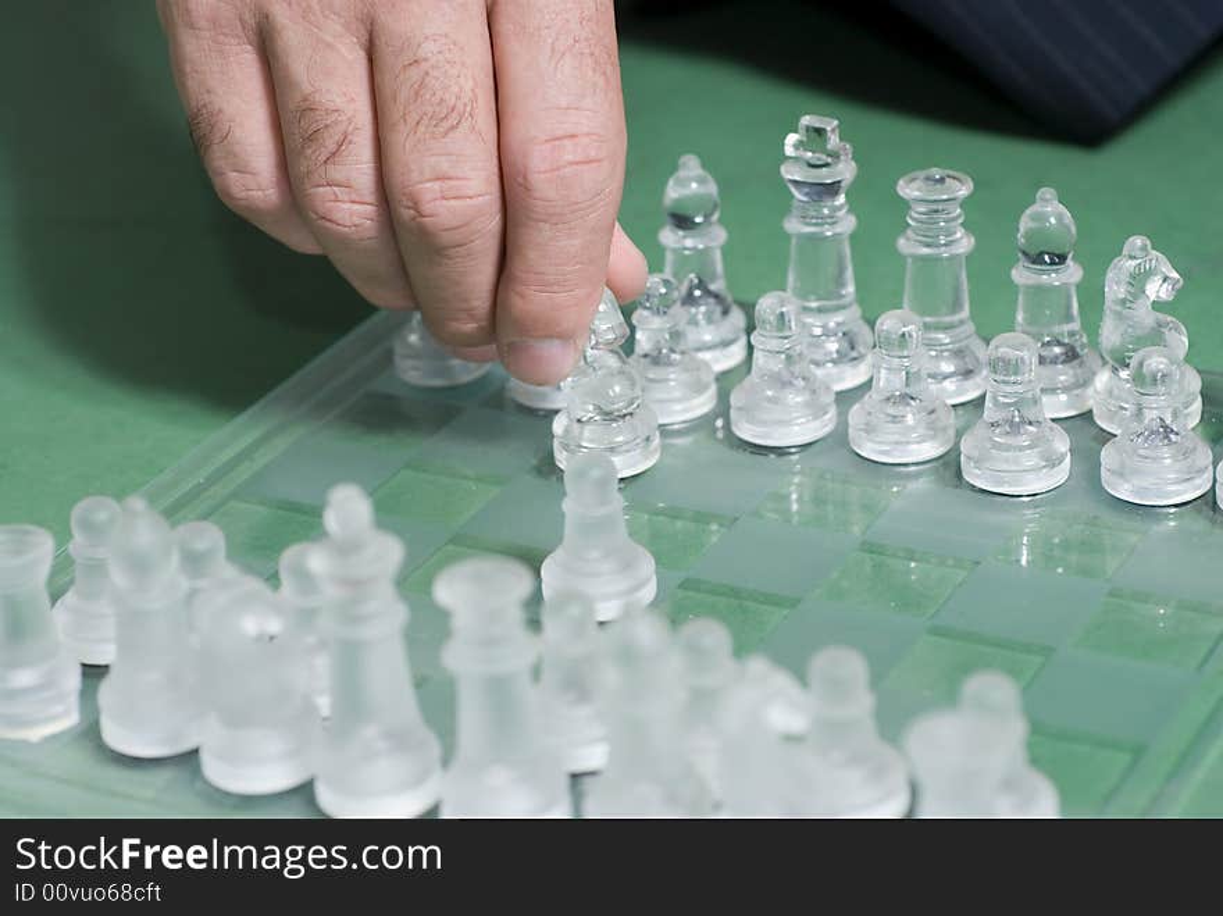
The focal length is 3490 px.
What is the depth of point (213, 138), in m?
0.606
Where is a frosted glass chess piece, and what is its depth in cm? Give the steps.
Location: (367, 673)
Opposite edges: (348, 484), (384, 815)
Size in pixels = sqrt((384 - 348)^2 + (815 - 484)^2) = 333 px
Physical size ≈ 4.8 cm
Depth = focal length * physical size / size in pixels = 3490 * 4.8 / 333 = 50.3 cm
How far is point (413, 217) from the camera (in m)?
0.582
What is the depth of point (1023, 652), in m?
0.539
